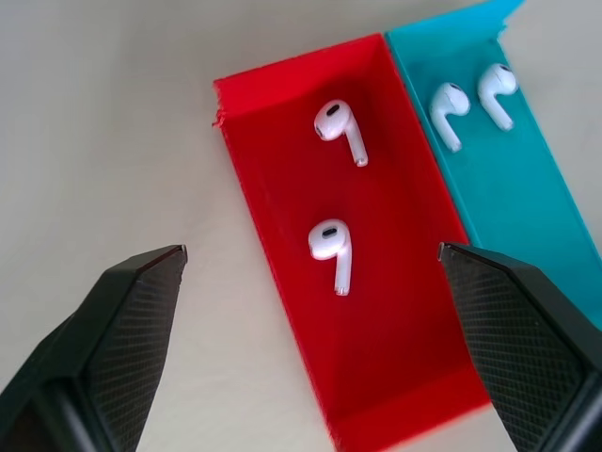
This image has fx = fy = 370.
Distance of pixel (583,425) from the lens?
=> 5.8 cm
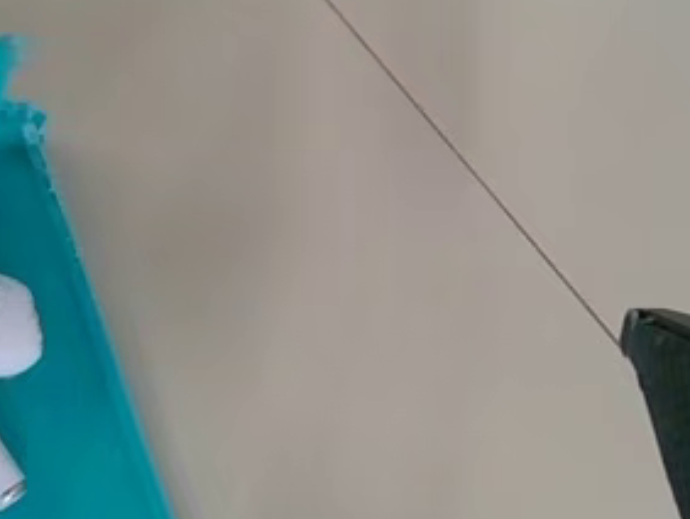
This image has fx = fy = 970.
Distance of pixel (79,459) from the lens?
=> 16.3 cm
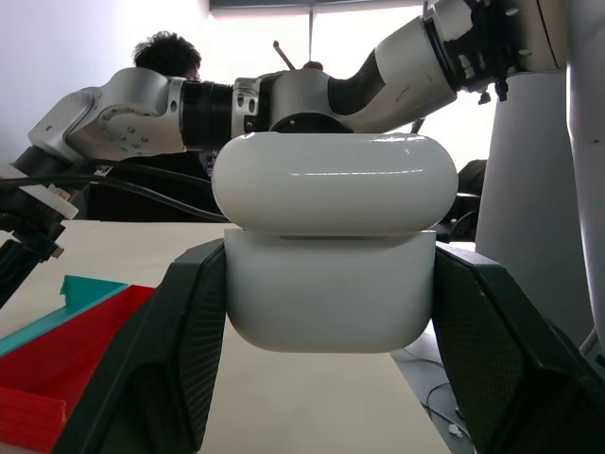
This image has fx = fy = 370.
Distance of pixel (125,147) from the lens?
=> 29.3 cm
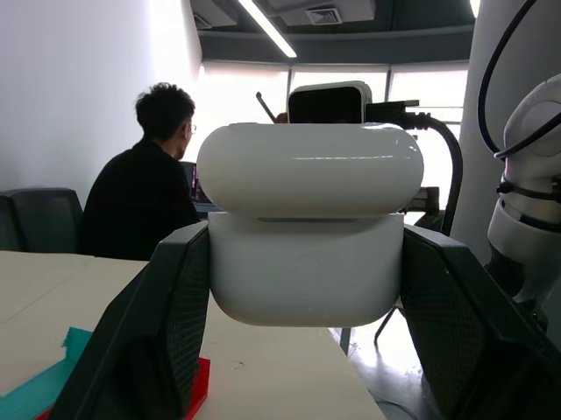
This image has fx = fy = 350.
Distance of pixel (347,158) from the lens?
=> 7.6 cm
